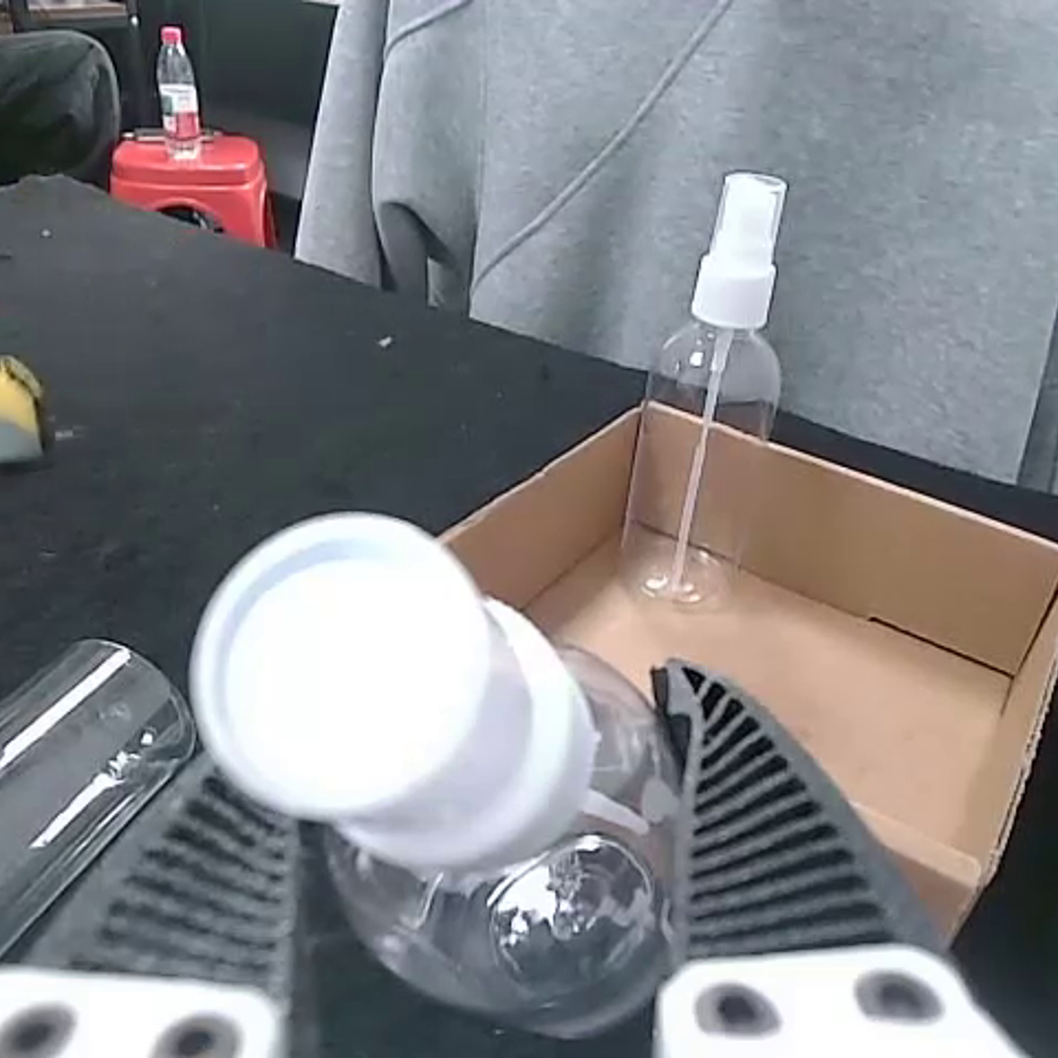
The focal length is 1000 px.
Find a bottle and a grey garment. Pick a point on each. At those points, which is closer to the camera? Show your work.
Bottle: pixel (713, 384), depth: about 30.3 cm
Grey garment: pixel (521, 155), depth: about 59.5 cm
Depths: 30.3 < 59.5
Closer: bottle
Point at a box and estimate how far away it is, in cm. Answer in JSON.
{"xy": [898, 622], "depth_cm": 33.8}
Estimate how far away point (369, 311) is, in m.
0.522
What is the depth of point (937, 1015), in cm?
7.6
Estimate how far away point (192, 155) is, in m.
1.741
